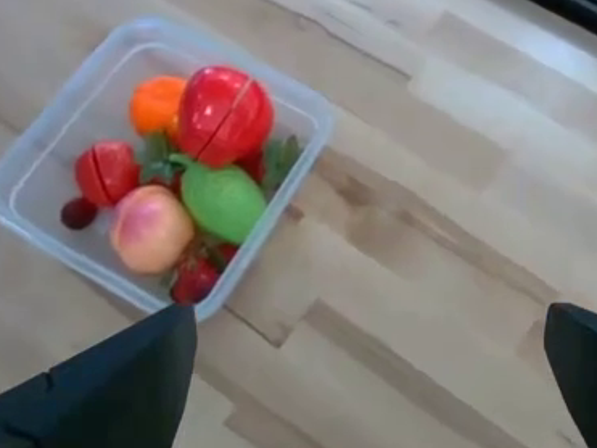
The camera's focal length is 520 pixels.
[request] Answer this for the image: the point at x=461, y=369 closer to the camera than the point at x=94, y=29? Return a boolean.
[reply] True
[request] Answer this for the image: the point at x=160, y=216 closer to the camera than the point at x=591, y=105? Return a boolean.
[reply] True
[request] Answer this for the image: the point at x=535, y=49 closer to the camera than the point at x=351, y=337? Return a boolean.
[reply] False
